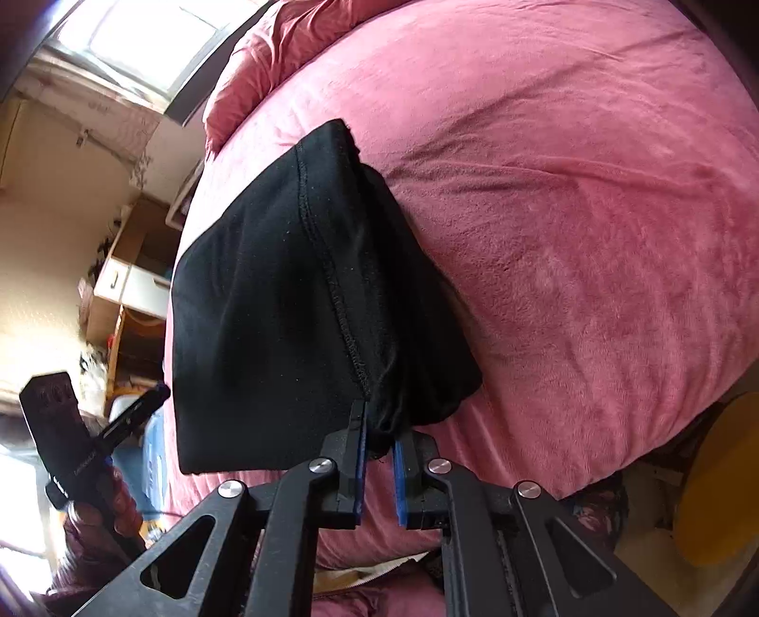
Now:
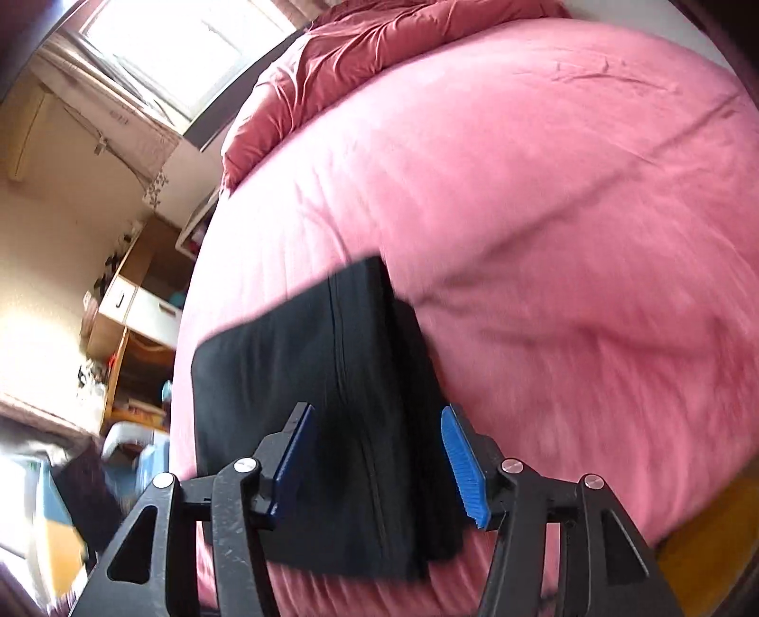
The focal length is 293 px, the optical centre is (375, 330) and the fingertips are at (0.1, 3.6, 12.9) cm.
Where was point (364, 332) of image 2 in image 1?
[328, 173]
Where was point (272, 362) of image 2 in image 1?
[240, 235]
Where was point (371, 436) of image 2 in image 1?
[338, 269]
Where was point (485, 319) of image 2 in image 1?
[456, 175]
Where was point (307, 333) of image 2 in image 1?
[273, 196]
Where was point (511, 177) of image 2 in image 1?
[475, 75]
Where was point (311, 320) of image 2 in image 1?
[277, 186]
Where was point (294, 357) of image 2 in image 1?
[263, 221]
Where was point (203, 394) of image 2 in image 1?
[181, 304]
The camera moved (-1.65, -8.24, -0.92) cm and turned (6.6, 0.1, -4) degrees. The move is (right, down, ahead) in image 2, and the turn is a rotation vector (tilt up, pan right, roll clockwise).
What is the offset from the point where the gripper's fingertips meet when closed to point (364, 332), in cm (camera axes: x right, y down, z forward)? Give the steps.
In image 1: (328, 173)
Lens distortion: too large to triangulate
Depth ~ 18.0 cm
Right of the camera = (x - centre x) * depth / focal length = (364 - 375) * 18.0 / 293 = -0.7 cm
Down from the camera = (y - centre y) * depth / focal length = (332 - 330) * 18.0 / 293 = 0.1 cm
Offset = (right, down, depth) - fingertips = (-0.7, 0.1, 18.0) - (0.1, 3.6, 12.9) = (-0.8, -3.5, 5.1) cm
Between the fingers? no
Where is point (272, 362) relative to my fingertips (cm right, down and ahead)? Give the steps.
In image 1: (240, 235)
Lens distortion: too large to triangulate
Depth ~ 21.3 cm
Right of the camera ~ -7.8 cm
Down from the camera ~ 2.4 cm
Offset = (right, down, depth) - fingertips = (-7.8, 2.4, 21.3) - (0.1, 3.6, 12.9) = (-7.9, -1.2, 8.4) cm
Between the fingers? no
